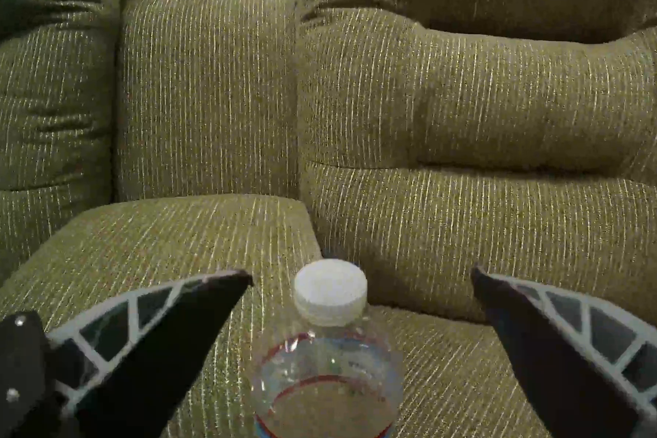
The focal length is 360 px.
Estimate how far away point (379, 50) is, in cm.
47.3
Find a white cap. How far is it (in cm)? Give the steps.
Pixel: (330, 287)
Edges: (293, 292), (366, 292)
Size in the image = 366 - 293 = 73 px
True size ≈ 2.6 cm
Distance from the camera = focal length · true size / size in the image = 360 · 2.6 / 73 = 12.8 cm
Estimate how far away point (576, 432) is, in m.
0.07
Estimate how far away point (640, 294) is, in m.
0.43
